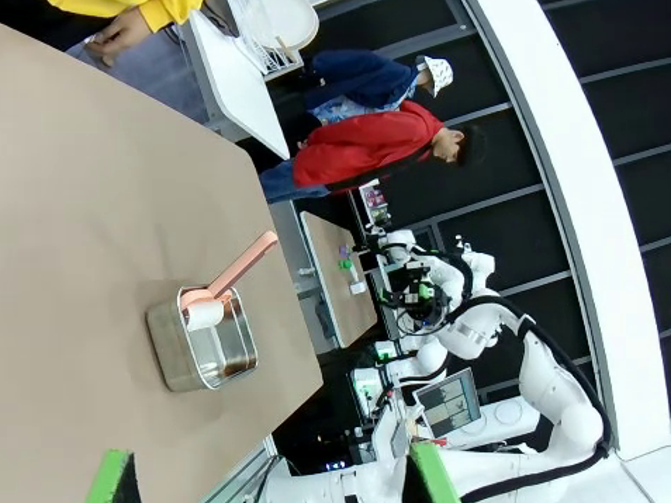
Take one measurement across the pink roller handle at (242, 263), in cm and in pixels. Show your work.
Physical size ≈ 10.7 cm
Opposite edges: (211, 293), (274, 233)
Size in pixels = √((274 - 211)² + (293 - 233)²) = 87 px
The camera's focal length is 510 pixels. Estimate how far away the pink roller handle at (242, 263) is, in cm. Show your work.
Depth = focal length · physical size / size in pixels = 510 · 10.7 / 87 = 62.7 cm
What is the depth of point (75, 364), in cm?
46.0
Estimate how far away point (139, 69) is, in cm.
264.1
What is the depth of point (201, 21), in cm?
122.2
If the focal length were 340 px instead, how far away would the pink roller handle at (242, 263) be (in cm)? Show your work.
Depth = focal length · physical size / size in pixels = 340 · 10.7 / 87 = 41.8 cm
